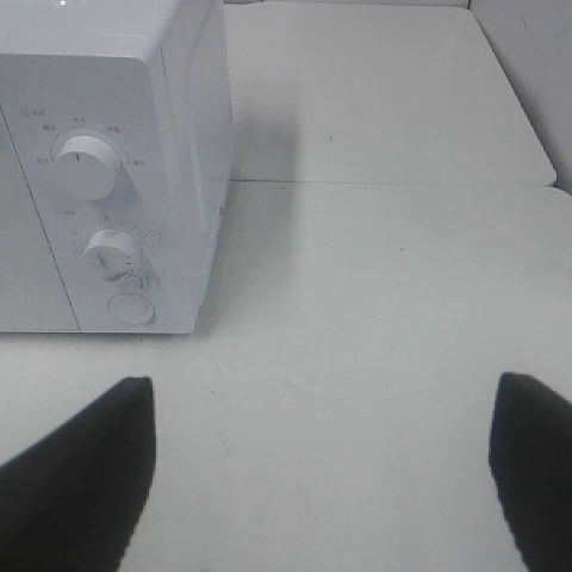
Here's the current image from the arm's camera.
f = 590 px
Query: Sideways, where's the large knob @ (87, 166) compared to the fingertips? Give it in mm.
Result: left 138 mm
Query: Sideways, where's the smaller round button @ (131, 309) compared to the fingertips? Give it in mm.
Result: left 145 mm
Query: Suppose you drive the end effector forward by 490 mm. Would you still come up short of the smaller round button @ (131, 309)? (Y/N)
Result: N
